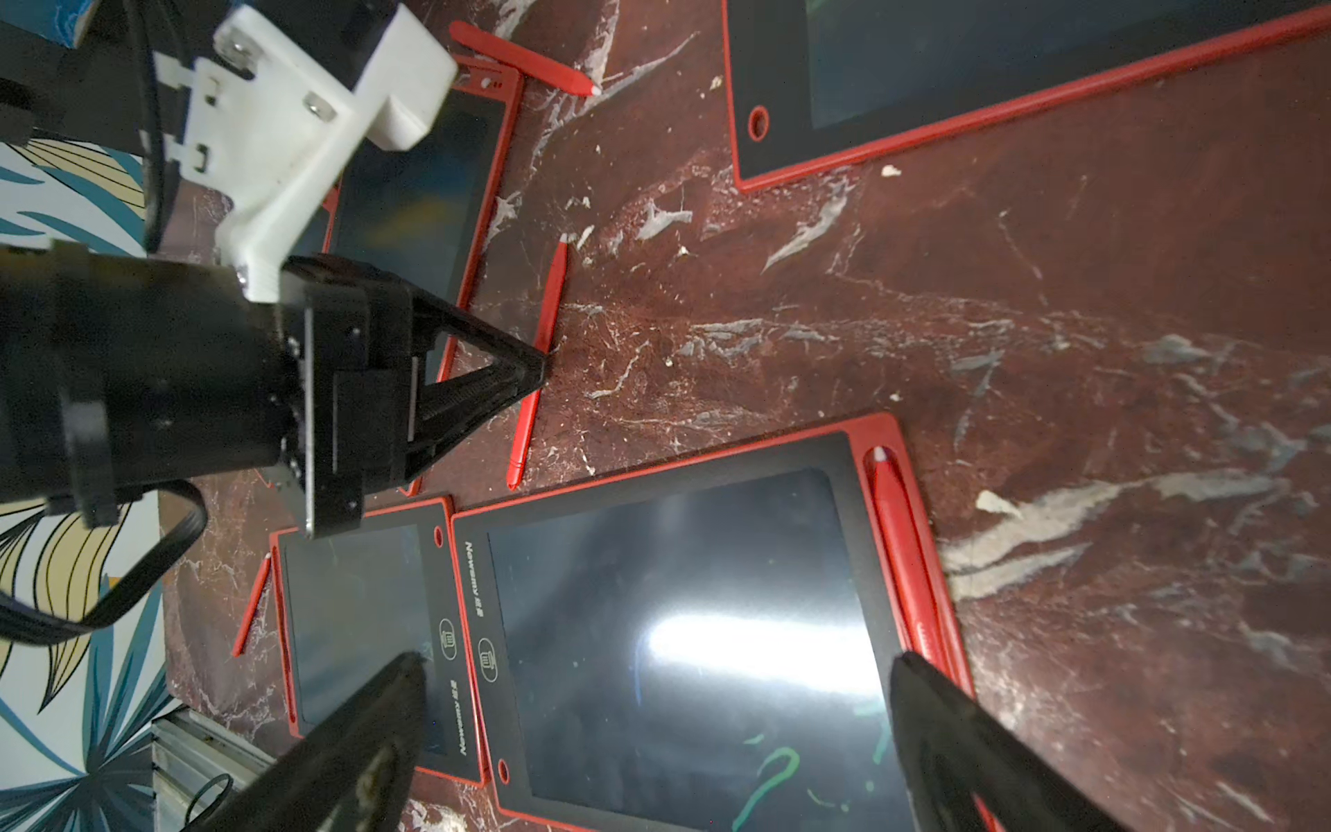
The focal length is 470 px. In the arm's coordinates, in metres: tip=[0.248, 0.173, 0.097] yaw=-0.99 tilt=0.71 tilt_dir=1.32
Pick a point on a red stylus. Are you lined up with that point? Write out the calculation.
Red stylus: at (547, 71)
Where the gripper would land, going straight down: (774, 571)
Error right in the picture ≈ -0.102 m
Error up in the picture ≈ 0.201 m
Picture right, in the arm's axes = (cos(yaw), sin(yaw)) = (cos(-0.99), sin(-0.99)) = (0.549, -0.836)
Picture up, in the arm's axes = (-sin(yaw), cos(yaw)) = (0.836, 0.549)
Move = error right × picture right + error up × picture up = -0.102 × (0.549, -0.836) + 0.201 × (0.836, 0.549) = (0.112, 0.196) m
Goal = tip + move = (0.248, 0.173) + (0.112, 0.196) = (0.360, 0.369) m
Distance to move = √(0.112² + 0.196²) = 0.226 m
Lined up (within 0.02 m)? 0.226 ≥ 0.02, so no
